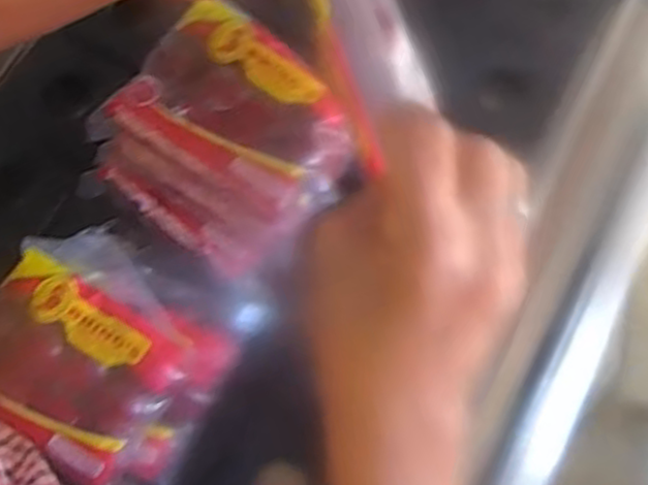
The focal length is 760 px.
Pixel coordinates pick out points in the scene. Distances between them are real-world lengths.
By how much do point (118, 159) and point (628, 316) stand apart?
110.8 cm

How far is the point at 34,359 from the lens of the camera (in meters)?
0.46

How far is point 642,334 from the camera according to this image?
4.393 feet

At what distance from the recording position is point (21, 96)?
0.58 metres

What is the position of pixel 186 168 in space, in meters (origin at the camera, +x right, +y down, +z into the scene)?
(-0.086, -0.046, 0.474)

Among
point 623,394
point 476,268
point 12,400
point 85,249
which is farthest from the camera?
point 623,394

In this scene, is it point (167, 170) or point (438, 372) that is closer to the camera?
point (438, 372)

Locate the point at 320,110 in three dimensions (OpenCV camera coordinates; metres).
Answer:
(-0.002, -0.084, 0.485)

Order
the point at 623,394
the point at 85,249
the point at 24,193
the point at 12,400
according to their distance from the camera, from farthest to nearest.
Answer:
the point at 623,394
the point at 24,193
the point at 85,249
the point at 12,400

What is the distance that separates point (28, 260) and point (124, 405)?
0.11 metres

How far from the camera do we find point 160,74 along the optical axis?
19.33 inches

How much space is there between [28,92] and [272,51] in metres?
0.21

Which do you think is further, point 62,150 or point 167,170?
point 62,150

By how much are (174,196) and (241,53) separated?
10.3 cm

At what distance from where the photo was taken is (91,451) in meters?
0.45

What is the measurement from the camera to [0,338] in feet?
1.53

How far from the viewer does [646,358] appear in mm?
1319

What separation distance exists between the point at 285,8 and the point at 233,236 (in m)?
0.24

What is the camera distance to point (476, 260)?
0.801 feet

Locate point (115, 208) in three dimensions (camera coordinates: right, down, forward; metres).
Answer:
(-0.148, -0.024, 0.541)

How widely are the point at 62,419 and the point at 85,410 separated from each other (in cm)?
1.4

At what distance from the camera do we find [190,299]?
523 mm

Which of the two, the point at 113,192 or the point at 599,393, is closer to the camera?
the point at 113,192
